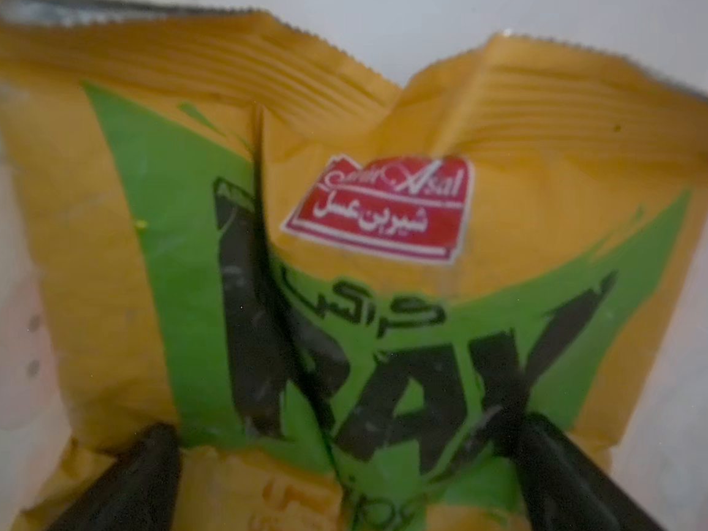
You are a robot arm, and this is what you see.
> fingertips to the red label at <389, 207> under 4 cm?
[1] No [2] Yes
1
